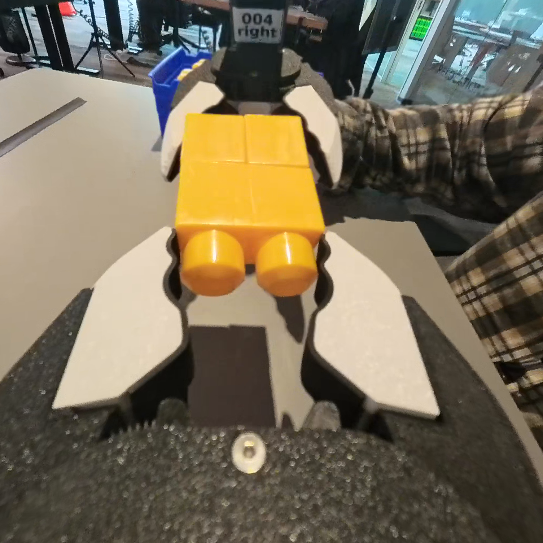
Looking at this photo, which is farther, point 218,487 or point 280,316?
point 280,316

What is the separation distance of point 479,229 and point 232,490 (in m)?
0.842

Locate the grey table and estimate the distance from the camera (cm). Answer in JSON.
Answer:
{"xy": [36, 206], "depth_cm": 30.5}

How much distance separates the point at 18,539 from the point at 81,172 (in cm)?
42.5

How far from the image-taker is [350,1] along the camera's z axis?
1464 mm

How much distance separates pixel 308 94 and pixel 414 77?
4406 millimetres

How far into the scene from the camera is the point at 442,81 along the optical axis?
3.407 m

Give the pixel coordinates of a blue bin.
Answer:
(168, 86)

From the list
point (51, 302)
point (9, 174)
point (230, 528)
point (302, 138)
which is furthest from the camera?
point (9, 174)

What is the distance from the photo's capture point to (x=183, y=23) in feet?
10.662

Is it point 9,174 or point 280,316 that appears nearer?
point 280,316

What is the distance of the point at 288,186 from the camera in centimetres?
13.1

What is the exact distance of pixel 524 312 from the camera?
1.049 ft

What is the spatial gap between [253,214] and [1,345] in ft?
0.735

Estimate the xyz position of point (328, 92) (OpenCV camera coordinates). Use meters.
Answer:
(0.042, -0.136, 0.213)

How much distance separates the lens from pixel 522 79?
2.594m

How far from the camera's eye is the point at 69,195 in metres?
0.328

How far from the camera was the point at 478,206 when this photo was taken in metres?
0.408

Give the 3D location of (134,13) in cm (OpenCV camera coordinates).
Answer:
(-187.9, -353.0, 359.9)
